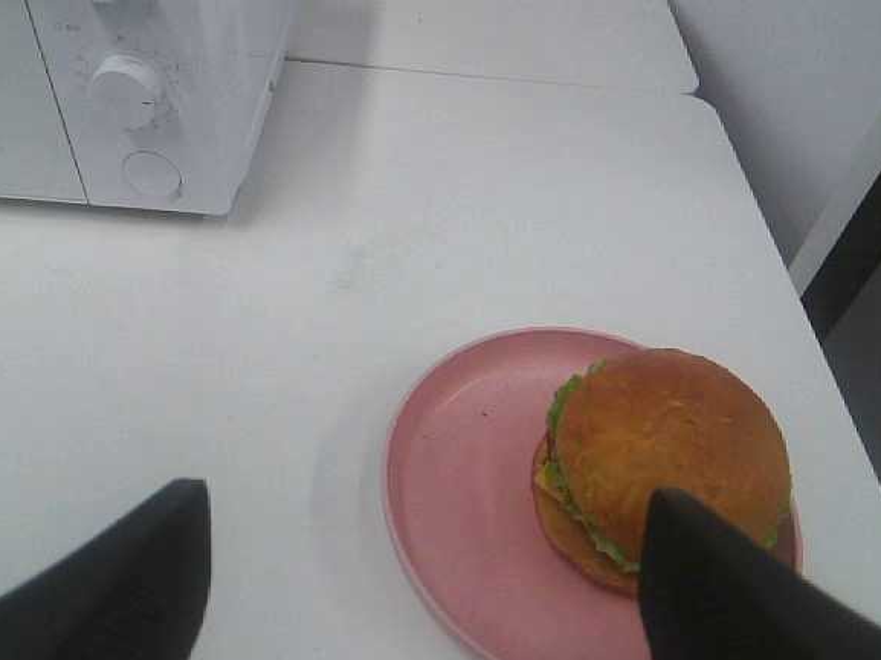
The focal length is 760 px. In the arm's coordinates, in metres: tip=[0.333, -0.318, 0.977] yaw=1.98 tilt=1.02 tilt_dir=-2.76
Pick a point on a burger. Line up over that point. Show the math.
Burger: pixel (663, 451)
Where the gripper would land: below the picture
Gap right in the picture ≈ 0.103 m
Gap up in the picture ≈ 0.104 m
Picture right, in the arm's axes = (cos(yaw), sin(yaw)) = (cos(1.98), sin(1.98)) = (-0.398, 0.917)
Picture up, in the arm's axes = (-sin(yaw), cos(yaw)) = (-0.917, -0.398)
Move = gap right × picture right + gap up × picture up = 0.103 × (-0.398, 0.917) + 0.104 × (-0.917, -0.398) = (-0.136, 0.053) m
New position = tip + move = (0.333, -0.318) + (-0.136, 0.053) = (0.197, -0.265) m
Distance to move = √((-0.136)² + 0.053²) = 0.146 m
Already lined up (within 0.02 m)? 0.146 ≥ 0.02, so no
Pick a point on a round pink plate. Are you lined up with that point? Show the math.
Round pink plate: pixel (460, 489)
Where the gripper would land: below the picture
Gap right in the picture ≈ 0.030 m
Gap up in the picture ≈ 0.129 m
Picture right, in the arm's axes = (cos(yaw), sin(yaw)) = (cos(1.98), sin(1.98)) = (-0.398, 0.917)
Picture up, in the arm's axes = (-sin(yaw), cos(yaw)) = (-0.917, -0.398)
Move = gap right × picture right + gap up × picture up = 0.030 × (-0.398, 0.917) + 0.129 × (-0.917, -0.398) = (-0.130, -0.024) m
New position = tip + move = (0.333, -0.318) + (-0.130, -0.024) = (0.203, -0.342) m
Distance to move = √((-0.130)² + (-0.024)²) = 0.132 m
Lined up (within 0.02 m)? 0.132 ≥ 0.02, so no
